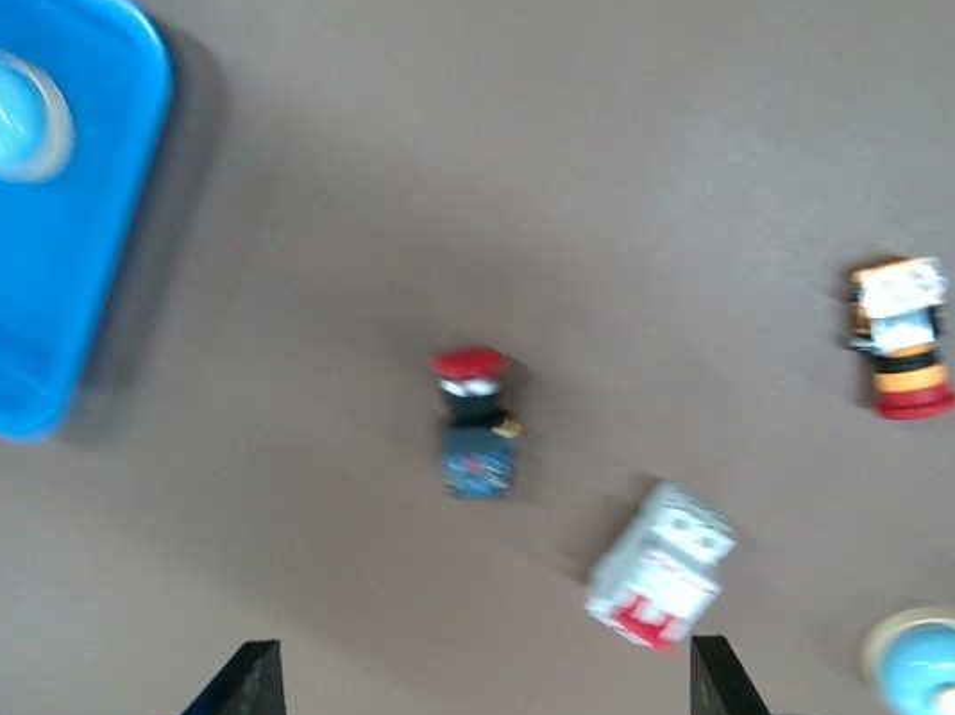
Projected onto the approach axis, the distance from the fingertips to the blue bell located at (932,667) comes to 18.5 centimetres.
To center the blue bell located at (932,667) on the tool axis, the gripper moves 22.4 centimetres right and 10.5 centimetres down.
